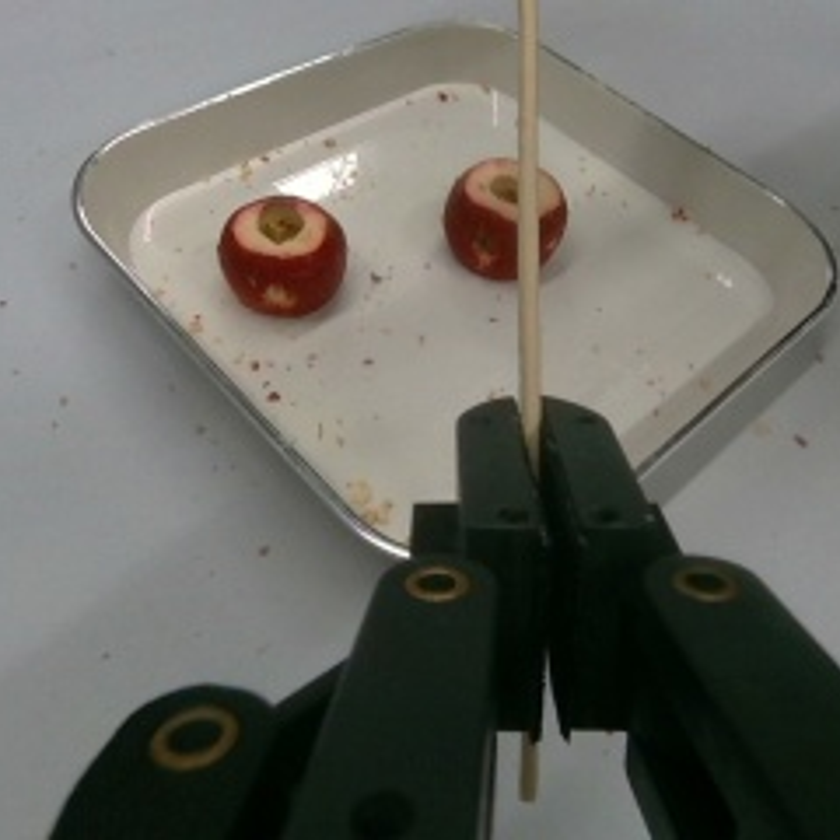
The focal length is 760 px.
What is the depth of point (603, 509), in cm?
7.5
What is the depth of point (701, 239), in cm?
21.7
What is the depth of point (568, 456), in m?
0.08
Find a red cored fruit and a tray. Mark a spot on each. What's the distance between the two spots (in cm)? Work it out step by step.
Red cored fruit: at (281, 250), depth ≈ 16.9 cm
Tray: at (687, 278), depth ≈ 20.6 cm
Gap in the image plane ≈ 10.2 cm
Depth gap = 20.6 - 16.9 = 3.7 cm
Total distance = √(gap in the image plane² + depth gap²) = √(10.2² + 3.7²) = 10.9 cm
